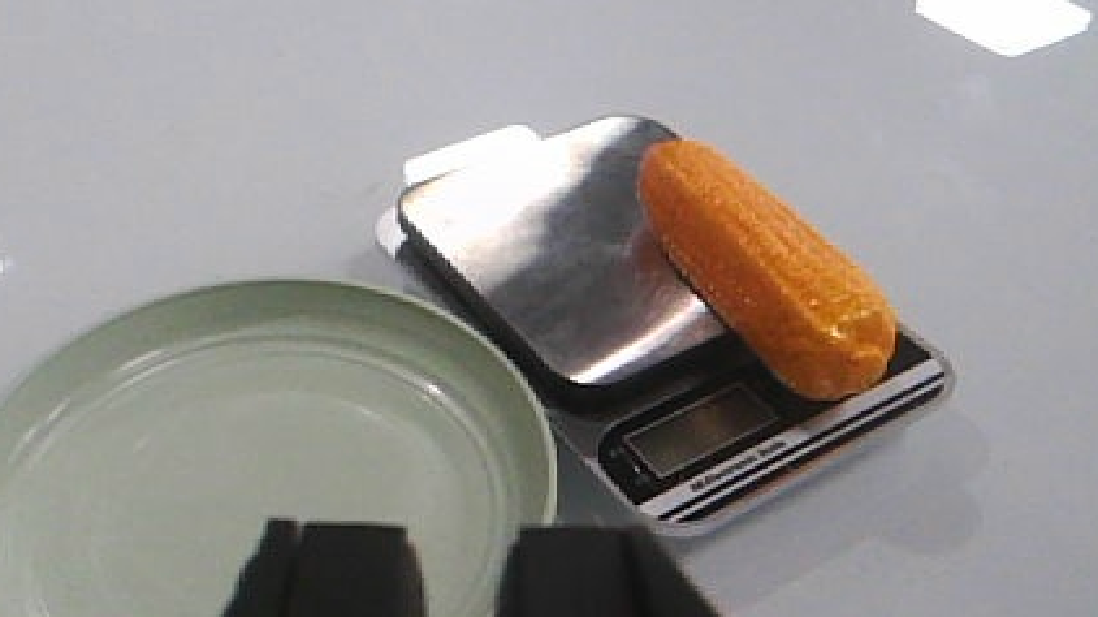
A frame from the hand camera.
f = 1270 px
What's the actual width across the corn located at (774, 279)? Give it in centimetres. 5
